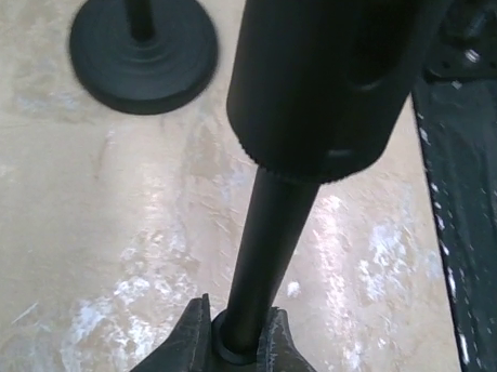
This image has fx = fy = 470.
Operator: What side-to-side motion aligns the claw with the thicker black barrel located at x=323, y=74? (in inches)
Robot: 0.6 in right, more or less.
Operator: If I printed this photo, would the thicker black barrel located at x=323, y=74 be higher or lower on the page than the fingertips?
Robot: The thicker black barrel located at x=323, y=74 is higher in the photo.
